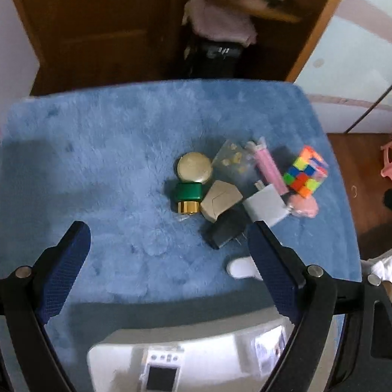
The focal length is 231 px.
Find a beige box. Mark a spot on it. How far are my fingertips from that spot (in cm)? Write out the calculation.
Where the fingertips would meet: at (166, 223), depth ≈ 13.1 cm
Beige box: at (220, 201), depth ≈ 31.9 cm
Ahead = object depth - fingertip depth = 31.9 - 13.1 = 18.8 cm
Right of the fingertips ≈ 7.7 cm
Down from the fingertips ≈ 2.0 cm
Distance = √(ahead² + right² + down²) = √(18.8² + 7.7² + 2.0²) = 20.4 cm
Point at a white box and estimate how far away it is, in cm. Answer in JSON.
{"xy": [196, 358], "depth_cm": 24.3}
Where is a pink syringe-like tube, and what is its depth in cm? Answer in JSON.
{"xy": [269, 167], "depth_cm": 34.7}
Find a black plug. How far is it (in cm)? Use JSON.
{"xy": [226, 227], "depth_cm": 30.5}
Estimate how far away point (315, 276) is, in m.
0.066
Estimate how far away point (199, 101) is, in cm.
41.7
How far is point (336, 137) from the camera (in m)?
1.219
